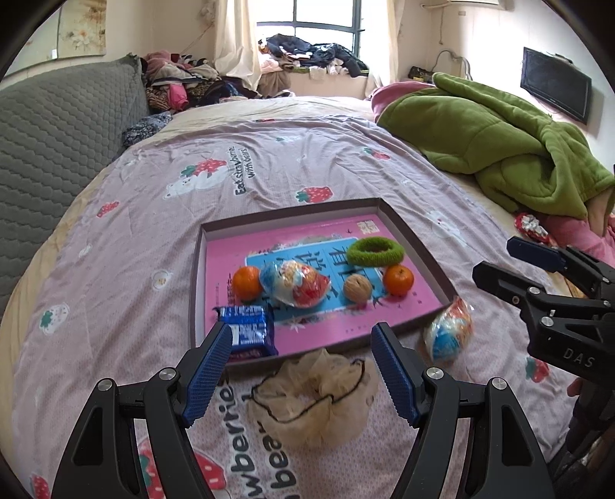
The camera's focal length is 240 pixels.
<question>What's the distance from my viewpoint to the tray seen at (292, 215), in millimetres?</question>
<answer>368 millimetres</answer>
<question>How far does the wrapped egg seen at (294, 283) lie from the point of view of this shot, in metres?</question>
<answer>0.237 metres</answer>
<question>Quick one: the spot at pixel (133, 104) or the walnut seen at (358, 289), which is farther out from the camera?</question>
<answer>the spot at pixel (133, 104)</answer>
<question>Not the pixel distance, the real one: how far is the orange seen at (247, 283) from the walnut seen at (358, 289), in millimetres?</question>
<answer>123 millimetres</answer>
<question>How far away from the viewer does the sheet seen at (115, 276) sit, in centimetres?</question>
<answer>28.6 centimetres</answer>
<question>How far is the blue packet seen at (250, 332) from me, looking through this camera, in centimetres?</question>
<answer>22.2 centimetres</answer>
